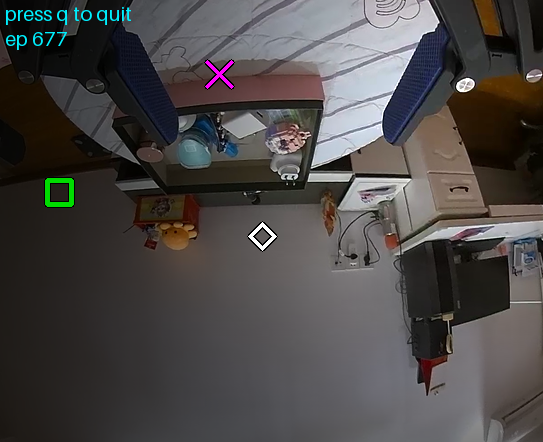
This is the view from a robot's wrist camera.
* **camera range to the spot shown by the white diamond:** 152.2 centimeters.
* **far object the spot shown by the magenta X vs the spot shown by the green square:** The spot shown by the green square.
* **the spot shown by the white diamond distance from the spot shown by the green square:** 159.6 centimeters.
